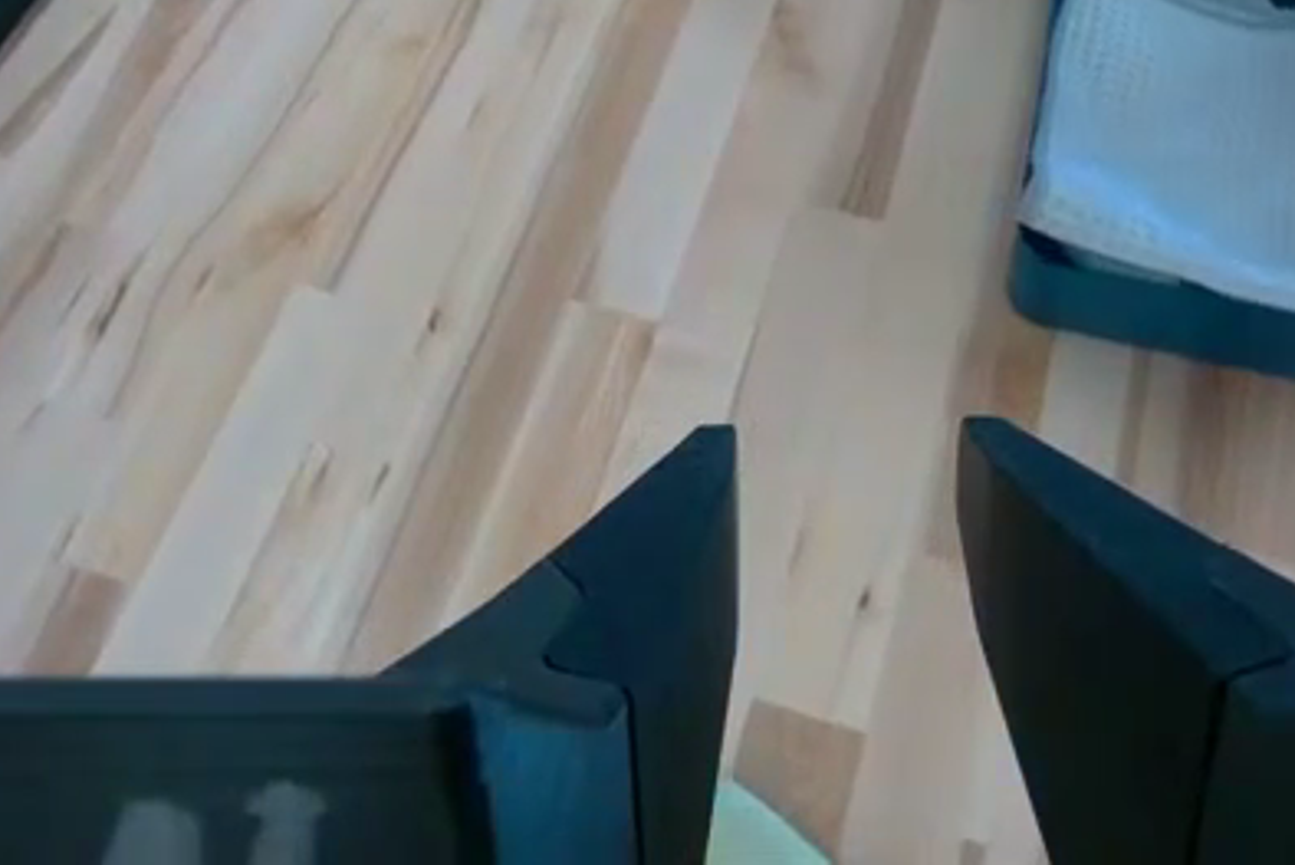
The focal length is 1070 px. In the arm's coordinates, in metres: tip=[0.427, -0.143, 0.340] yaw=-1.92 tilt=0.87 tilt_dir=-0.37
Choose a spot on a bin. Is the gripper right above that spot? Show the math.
Bin: pixel (1227, 314)
Spot straight below the gripper: (754, 778)
Error right in the image ≈ 0.195 m
Error up in the image ≈ 0.168 m
Image right, in the arm's axes = (cos(yaw), sin(yaw)) = (cos(-1.92), sin(-1.92)) = (-0.342, -0.940)
Image up, in the arm's axes = (-sin(yaw), cos(yaw)) = (0.940, -0.342)
Move = error right × image right + error up × image up = 0.195 × (-0.342, -0.940) + 0.168 × (0.940, -0.342) = (0.091, -0.241) m
New position = tip + move = (0.427, -0.143) + (0.091, -0.241) = (0.518, -0.384) m
Length of the move = √(0.091² + (-0.241)²) = 0.258 m
Lined up (within 0.02 m)? 0.258 ≥ 0.02, so no
